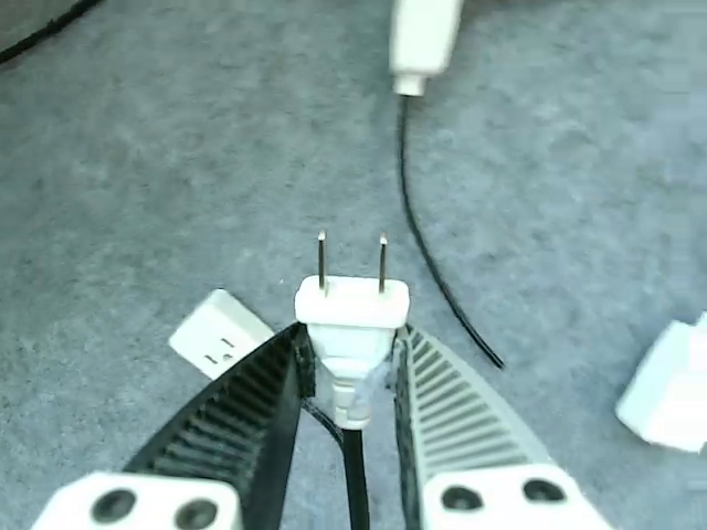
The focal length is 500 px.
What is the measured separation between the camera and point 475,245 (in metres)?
0.21

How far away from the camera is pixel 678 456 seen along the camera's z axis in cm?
22.2

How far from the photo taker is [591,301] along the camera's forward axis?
0.21 m

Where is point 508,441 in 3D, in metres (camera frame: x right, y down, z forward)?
(0.027, 0.030, 0.087)

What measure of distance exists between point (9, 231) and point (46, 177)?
0.120ft

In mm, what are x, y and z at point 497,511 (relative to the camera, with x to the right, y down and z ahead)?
(20, 35, 71)

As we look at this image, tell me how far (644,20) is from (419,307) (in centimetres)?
14.0

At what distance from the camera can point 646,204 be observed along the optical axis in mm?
198

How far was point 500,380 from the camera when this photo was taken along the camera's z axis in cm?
22.5

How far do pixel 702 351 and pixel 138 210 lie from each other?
0.24 m

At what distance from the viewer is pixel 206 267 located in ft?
0.77

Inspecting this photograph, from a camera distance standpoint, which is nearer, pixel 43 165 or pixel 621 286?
pixel 621 286

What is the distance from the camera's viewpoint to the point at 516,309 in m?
0.22

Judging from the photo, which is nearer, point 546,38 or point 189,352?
point 546,38

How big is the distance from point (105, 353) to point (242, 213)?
0.347ft

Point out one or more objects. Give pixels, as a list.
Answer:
- white two-prong plug [351,309]

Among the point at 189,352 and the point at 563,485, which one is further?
the point at 189,352

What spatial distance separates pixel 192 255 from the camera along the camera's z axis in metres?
0.23
